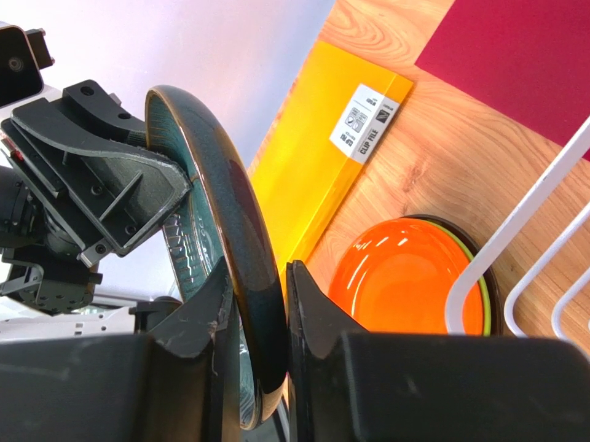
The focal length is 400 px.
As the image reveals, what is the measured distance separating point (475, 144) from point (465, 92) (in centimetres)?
5.0

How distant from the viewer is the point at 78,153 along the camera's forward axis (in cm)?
19.9

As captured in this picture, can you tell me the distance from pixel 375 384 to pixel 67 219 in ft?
0.767

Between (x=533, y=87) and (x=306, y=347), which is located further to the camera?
(x=533, y=87)

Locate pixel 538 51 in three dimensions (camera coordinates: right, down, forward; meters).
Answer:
(0.176, -0.123, 0.298)

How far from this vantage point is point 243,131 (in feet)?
2.294

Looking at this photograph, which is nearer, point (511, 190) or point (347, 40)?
point (511, 190)

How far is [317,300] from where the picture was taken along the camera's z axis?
0.328 ft

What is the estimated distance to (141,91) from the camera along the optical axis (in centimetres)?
61.8

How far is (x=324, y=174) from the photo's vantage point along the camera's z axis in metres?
0.466

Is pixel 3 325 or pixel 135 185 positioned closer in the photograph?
pixel 135 185

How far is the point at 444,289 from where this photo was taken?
0.997 ft

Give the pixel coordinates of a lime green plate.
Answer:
[482,286]

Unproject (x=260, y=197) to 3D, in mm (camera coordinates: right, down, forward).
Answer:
(-54, -37, 611)

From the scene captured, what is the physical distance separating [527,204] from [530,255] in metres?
0.127

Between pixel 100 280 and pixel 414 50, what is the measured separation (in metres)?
0.378

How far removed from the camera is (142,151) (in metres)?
0.191

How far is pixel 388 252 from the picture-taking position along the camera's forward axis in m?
0.351
